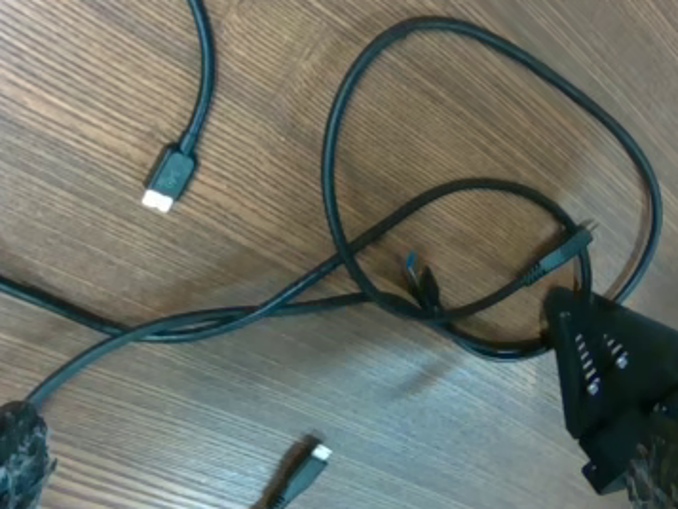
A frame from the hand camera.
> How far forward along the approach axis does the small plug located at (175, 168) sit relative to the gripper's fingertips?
approx. 17.0 cm
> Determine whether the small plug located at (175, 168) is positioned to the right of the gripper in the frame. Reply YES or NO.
NO
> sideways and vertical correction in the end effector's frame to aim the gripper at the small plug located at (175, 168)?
left: 7.1 cm, down: 2.0 cm
